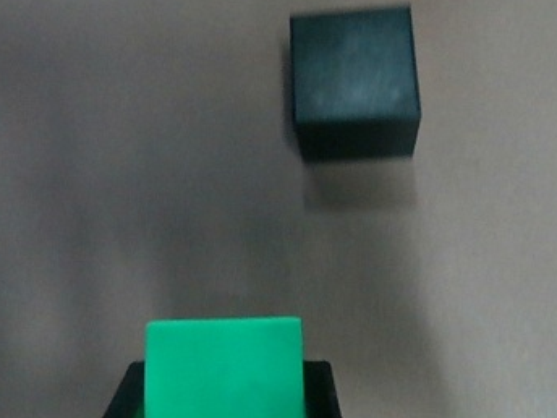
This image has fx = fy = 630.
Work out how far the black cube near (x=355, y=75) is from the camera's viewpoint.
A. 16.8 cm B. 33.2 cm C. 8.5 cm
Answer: A
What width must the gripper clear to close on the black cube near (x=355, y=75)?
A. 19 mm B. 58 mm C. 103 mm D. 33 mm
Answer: D
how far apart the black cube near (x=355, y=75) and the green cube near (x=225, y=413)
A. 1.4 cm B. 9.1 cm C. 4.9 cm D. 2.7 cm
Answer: B
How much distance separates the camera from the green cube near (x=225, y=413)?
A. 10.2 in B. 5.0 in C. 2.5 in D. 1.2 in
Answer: B
